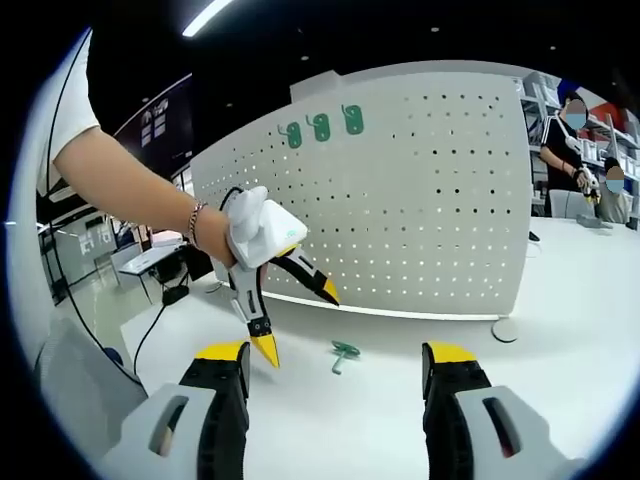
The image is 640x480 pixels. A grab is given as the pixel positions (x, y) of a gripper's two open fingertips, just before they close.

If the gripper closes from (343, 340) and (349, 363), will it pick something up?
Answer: Yes

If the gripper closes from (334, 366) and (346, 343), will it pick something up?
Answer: Yes

